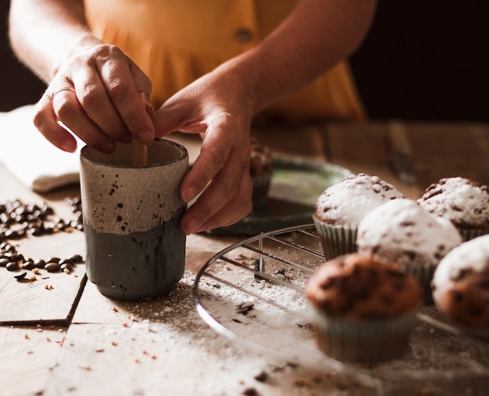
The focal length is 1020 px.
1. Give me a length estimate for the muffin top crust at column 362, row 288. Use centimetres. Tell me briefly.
around 6.8 centimetres
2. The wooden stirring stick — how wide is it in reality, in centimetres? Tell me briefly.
About 1.2 centimetres.
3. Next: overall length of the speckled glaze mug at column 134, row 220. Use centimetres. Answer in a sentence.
My estimate is 10.6 centimetres.
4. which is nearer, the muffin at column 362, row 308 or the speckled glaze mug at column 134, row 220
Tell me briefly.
Looks like the muffin.
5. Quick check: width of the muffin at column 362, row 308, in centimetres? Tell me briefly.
6.9 centimetres, roughly.
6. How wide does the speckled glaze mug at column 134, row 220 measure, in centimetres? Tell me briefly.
Around 6.7 centimetres, I'd say.
